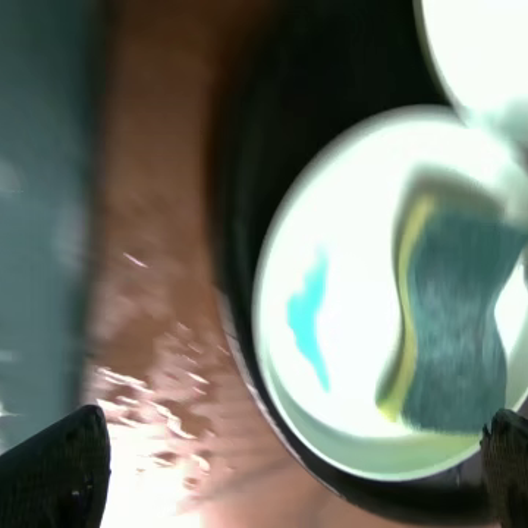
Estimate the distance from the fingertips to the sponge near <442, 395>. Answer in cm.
Approx. 17.8 cm.

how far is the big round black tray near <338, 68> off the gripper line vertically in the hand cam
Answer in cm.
5.7 cm up.

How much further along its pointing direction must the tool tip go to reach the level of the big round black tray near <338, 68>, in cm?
Approx. 16.8 cm.

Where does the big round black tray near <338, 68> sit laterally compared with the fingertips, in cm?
1.9 cm right.

